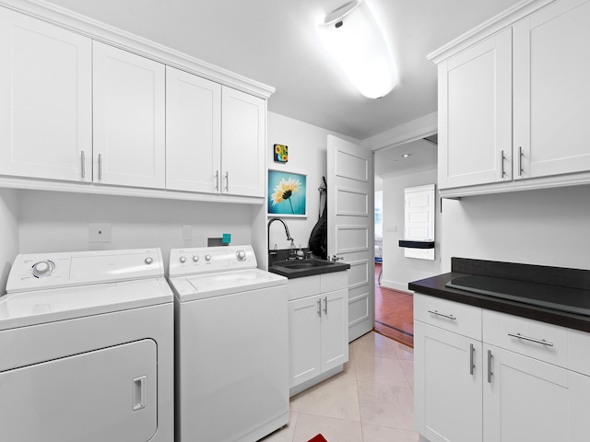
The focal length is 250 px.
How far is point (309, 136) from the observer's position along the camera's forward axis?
2.81m

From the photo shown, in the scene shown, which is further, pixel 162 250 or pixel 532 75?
pixel 162 250

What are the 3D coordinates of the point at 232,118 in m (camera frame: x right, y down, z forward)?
(-0.47, -0.78, 1.85)

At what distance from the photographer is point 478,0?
1.28 m

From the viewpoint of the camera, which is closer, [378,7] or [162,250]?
[378,7]

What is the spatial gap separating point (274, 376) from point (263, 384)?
85 millimetres

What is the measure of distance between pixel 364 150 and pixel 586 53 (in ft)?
6.51

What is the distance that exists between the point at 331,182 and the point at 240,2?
1696mm

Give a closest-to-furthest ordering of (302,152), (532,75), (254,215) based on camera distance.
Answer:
(532,75) → (254,215) → (302,152)

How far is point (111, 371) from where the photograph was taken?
43.3 inches

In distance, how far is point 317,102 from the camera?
7.66 ft

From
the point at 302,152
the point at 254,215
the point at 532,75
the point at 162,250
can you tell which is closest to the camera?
the point at 532,75

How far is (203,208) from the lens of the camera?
203cm

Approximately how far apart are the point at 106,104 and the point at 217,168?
0.70 metres

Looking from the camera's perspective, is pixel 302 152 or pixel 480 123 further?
pixel 302 152

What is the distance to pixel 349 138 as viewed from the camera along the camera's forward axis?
3.24 m

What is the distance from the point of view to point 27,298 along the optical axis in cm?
117

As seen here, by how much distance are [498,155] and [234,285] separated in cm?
172

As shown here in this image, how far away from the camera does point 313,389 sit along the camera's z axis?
2045 millimetres

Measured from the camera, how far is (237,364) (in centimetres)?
145

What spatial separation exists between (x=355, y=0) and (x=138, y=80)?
1308 millimetres

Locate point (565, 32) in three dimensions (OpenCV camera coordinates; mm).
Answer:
(1306, -910, 1185)

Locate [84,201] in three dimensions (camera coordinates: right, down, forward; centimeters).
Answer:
(-136, -13, 158)
